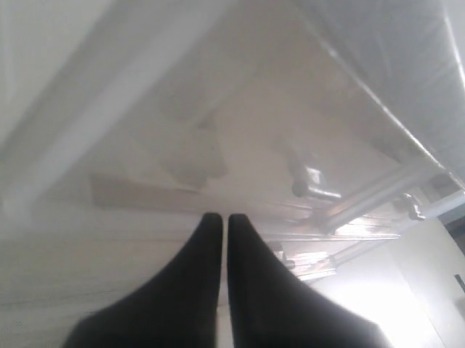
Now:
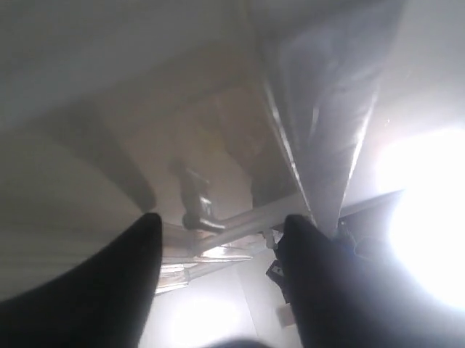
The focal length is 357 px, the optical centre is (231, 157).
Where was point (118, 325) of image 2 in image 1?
on the gripper
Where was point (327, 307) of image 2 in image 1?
on the gripper
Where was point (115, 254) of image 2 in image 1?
on the gripper
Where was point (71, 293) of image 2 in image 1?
on the gripper
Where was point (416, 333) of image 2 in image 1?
on the gripper
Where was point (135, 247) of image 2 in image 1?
on the gripper
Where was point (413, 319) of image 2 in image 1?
on the gripper
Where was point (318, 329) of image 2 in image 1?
on the gripper
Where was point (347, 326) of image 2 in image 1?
on the gripper
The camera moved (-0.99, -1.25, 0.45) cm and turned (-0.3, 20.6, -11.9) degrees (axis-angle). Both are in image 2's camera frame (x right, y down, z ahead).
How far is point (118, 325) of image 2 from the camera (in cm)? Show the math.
In image 1: it moves with the camera, so can't triangulate
Depth by eye ~ 7.7 cm
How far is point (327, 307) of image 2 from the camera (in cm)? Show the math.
In image 1: it moves with the camera, so can't triangulate
Depth by eye ~ 8.2 cm
